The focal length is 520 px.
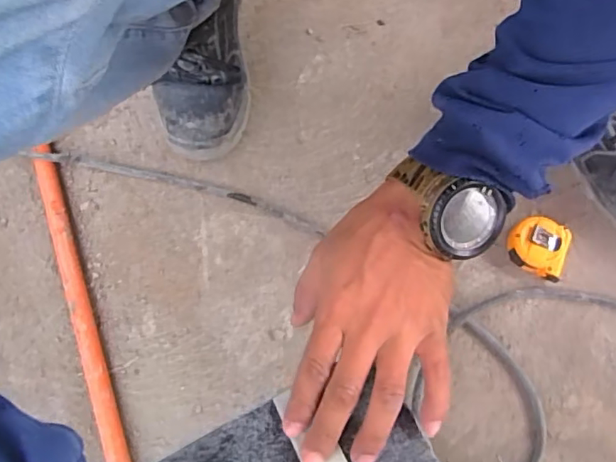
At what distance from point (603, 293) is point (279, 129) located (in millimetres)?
404

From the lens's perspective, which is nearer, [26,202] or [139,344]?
[139,344]

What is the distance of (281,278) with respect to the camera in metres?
0.566

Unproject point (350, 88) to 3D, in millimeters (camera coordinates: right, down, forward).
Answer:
(53, -176, 644)

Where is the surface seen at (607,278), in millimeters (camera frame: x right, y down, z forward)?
(322, 52, 558)

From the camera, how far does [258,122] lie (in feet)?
2.059

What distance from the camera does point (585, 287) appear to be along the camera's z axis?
1.819 ft

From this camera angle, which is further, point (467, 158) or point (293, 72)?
point (293, 72)

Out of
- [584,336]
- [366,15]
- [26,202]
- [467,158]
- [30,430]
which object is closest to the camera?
[30,430]

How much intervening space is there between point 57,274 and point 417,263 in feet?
1.413

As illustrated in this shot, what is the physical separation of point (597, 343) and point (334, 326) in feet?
1.232

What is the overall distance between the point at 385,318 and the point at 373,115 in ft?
1.256

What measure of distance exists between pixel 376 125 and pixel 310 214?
0.136m

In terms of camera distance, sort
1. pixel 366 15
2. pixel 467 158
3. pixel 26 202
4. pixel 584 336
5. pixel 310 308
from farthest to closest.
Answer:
pixel 366 15
pixel 26 202
pixel 584 336
pixel 310 308
pixel 467 158

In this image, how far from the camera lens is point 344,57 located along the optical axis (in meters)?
0.656

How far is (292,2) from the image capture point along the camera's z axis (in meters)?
0.687

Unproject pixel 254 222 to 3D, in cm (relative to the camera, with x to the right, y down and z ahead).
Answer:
(-6.0, -1.0, 58.7)

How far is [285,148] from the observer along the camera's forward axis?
2.029 ft

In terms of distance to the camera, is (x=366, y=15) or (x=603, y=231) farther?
(x=366, y=15)

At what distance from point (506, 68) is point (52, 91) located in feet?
0.733

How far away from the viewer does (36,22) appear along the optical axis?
0.686 ft

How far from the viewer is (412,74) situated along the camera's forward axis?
2.095 feet

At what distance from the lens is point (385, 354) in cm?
29.8
